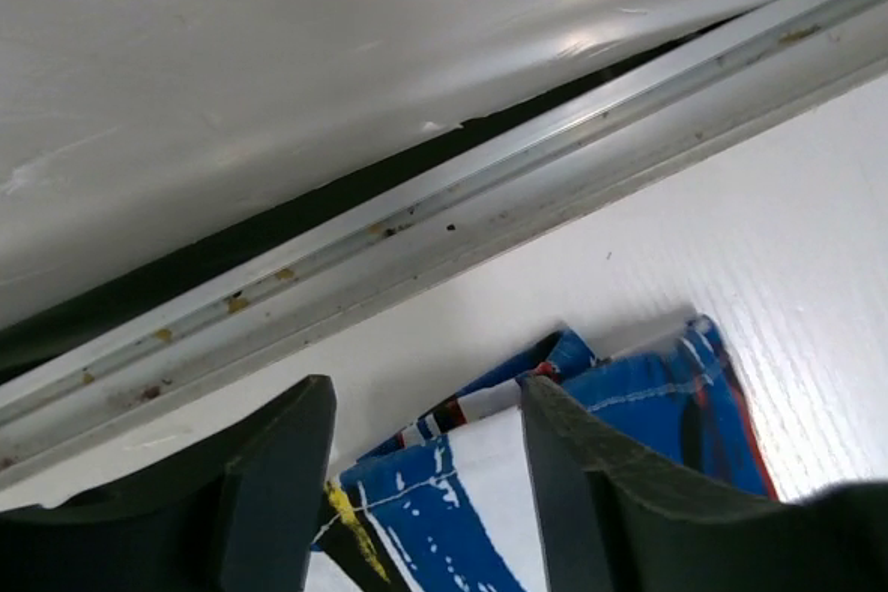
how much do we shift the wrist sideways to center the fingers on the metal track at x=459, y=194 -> right: 1.1 centimetres
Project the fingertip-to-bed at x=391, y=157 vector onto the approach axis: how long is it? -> bed not found
